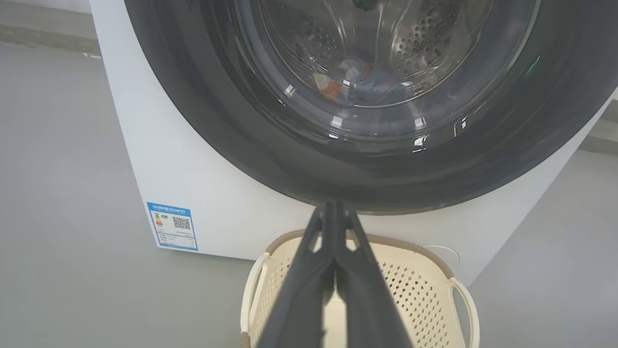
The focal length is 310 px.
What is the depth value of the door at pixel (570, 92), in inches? 10.6 in.
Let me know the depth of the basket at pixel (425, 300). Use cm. 48.1 cm.
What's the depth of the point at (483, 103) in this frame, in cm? 31.6 cm.
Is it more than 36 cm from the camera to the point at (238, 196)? Yes.
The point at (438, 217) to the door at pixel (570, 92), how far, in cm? 24.1 cm.
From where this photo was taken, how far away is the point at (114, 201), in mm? 653 mm.
